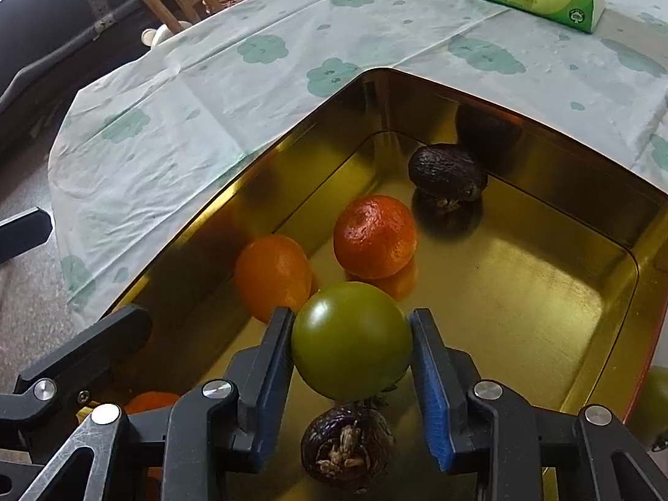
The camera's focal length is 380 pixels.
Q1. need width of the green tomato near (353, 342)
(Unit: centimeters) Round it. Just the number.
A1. 3

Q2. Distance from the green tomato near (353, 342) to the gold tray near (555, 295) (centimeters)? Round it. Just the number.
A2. 11

